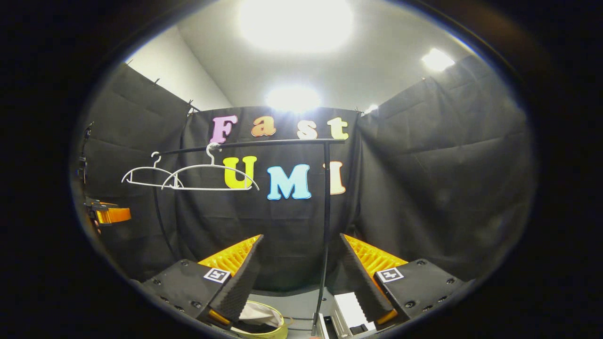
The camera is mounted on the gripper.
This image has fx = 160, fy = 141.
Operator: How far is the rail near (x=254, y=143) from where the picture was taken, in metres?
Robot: about 0.471 m
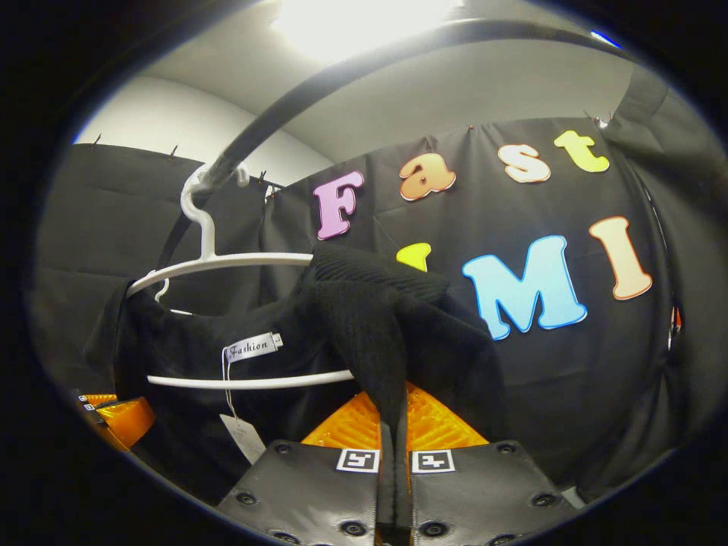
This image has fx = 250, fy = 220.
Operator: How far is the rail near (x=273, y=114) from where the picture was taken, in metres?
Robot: about 0.102 m
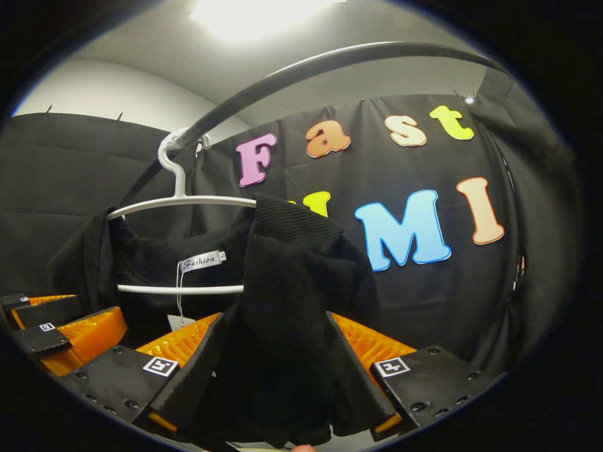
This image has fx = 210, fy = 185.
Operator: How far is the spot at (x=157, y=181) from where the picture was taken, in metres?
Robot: about 0.917 m
